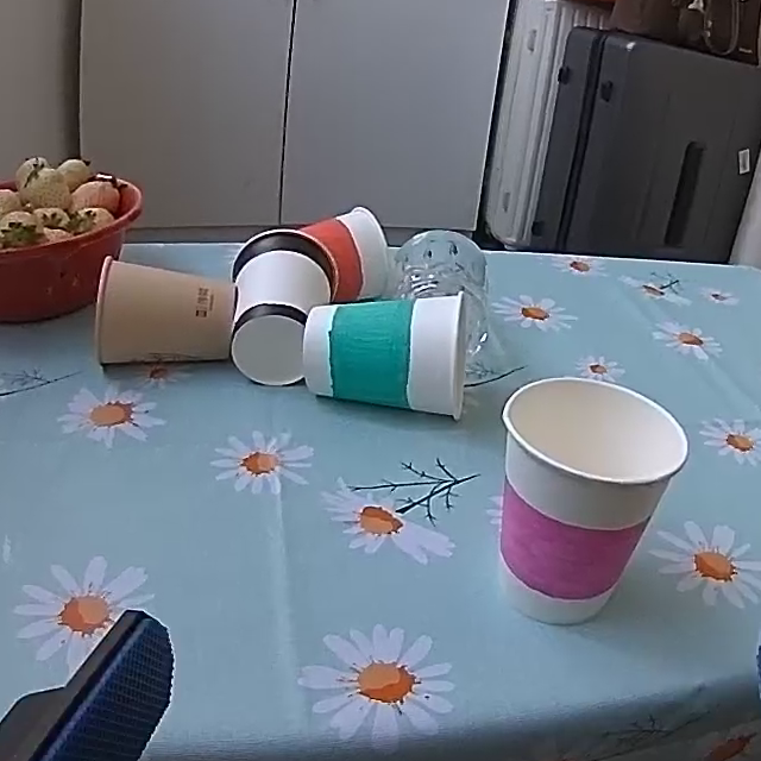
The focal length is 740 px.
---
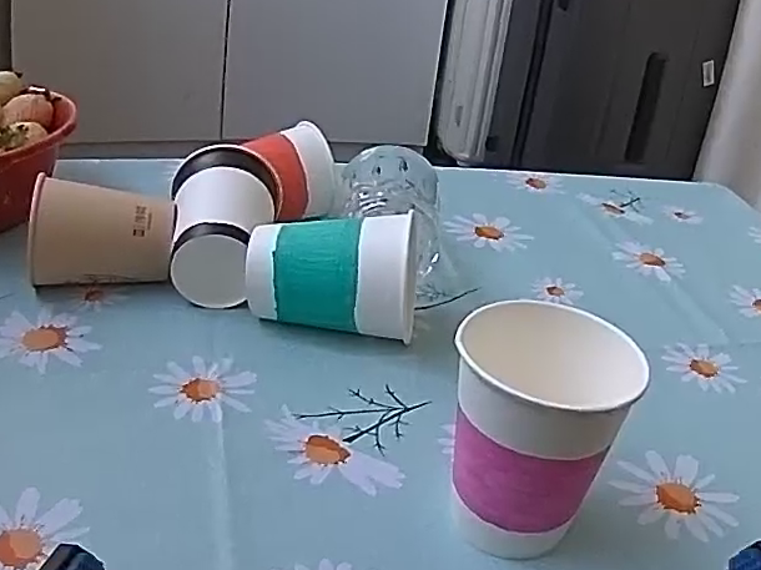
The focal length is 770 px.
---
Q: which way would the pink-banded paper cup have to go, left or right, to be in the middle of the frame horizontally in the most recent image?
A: Left
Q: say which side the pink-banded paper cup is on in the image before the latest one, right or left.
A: Right
